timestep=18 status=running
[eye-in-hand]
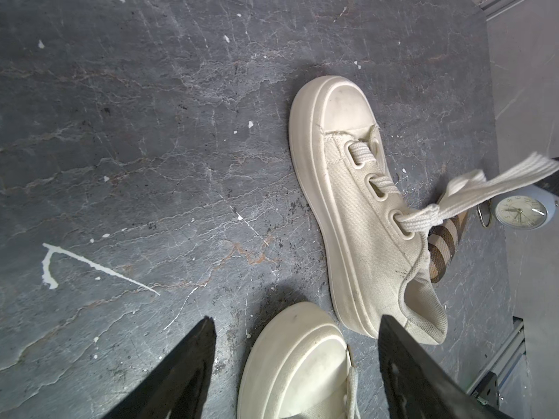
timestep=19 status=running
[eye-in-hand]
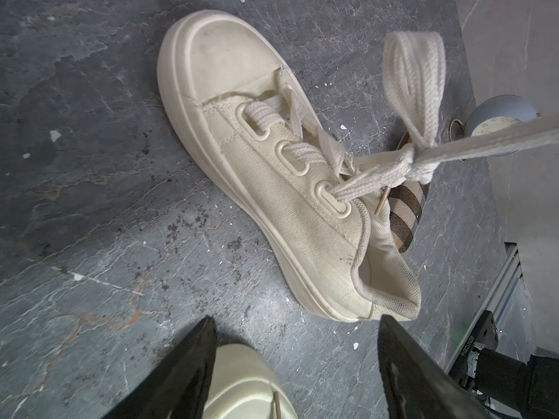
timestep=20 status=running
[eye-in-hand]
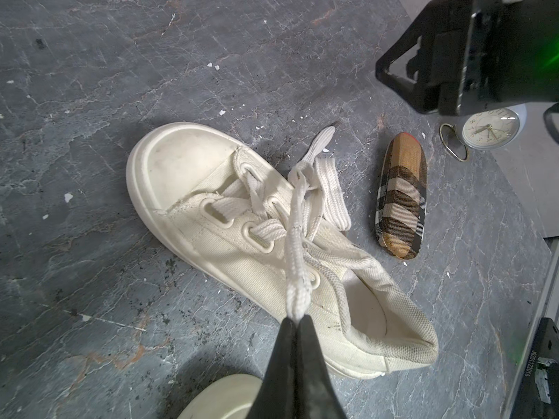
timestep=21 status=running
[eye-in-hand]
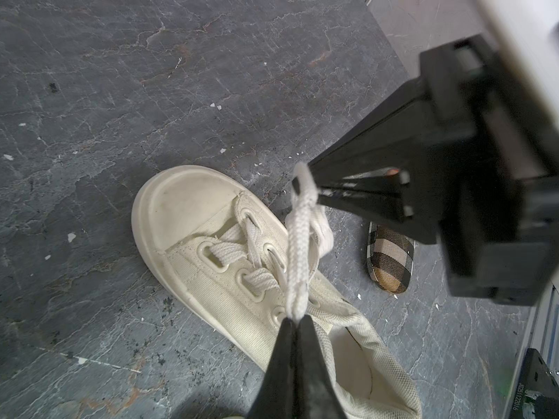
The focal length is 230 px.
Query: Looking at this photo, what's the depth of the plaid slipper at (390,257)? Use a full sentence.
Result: In camera coordinates, the plaid slipper at (390,257) has a depth of 25.7 cm.
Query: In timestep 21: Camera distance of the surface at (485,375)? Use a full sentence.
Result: The z-distance from the camera to the surface at (485,375) is 31.0 cm.
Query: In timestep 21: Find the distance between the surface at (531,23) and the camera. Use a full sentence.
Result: The estimated depth of the surface at (531,23) from the camera is 5.5 cm.
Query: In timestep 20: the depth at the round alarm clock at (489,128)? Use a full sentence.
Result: The round alarm clock at (489,128) lies at roughly 33.9 cm from the camera.
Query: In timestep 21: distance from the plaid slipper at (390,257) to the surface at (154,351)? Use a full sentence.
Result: The surface at (154,351) lies at a distance from the plaid slipper at (390,257) of about 23.2 cm.
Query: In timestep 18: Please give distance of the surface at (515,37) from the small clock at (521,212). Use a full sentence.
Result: The surface at (515,37) and the small clock at (521,212) are 41.2 cm apart.
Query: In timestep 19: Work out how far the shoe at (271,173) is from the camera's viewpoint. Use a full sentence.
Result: The distance between the lens and the shoe at (271,173) is 15.5 cm.
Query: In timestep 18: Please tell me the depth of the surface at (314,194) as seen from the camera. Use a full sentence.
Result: The surface at (314,194) has a depth from the camera of 22.3 cm.
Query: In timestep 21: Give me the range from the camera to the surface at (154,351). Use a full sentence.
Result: The depth at the surface at (154,351) is 18.1 cm.
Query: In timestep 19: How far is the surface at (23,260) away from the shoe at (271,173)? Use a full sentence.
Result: The distance of the surface at (23,260) from the shoe at (271,173) is about 14.1 cm.
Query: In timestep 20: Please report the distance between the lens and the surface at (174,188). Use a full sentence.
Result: The distance from the camera to the surface at (174,188) is 17.2 cm.
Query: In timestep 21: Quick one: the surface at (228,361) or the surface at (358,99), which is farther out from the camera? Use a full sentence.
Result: Checking the surface at (358,99) against the surface at (228,361), the farther from the camera turns out to be the surface at (358,99).
